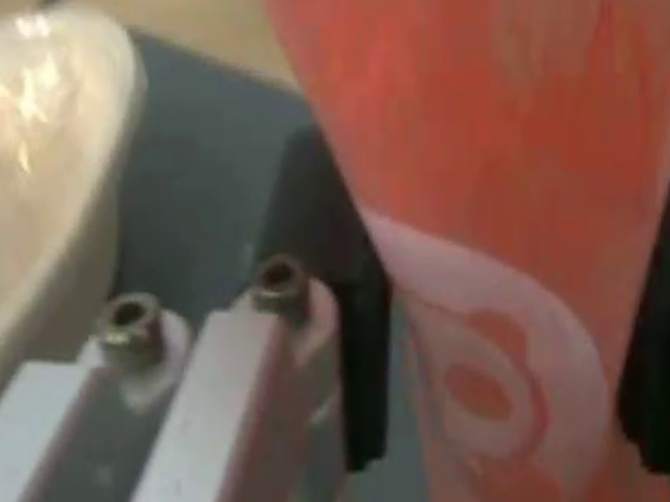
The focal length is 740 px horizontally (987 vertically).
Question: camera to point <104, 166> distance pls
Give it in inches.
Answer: 10.9 in

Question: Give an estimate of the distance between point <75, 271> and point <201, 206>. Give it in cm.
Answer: 11.3 cm

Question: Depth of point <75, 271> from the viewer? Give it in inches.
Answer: 10.5 in

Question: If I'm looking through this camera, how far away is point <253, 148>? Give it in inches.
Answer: 15.4 in

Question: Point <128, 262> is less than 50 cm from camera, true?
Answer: Yes

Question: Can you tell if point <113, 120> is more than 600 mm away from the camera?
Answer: No

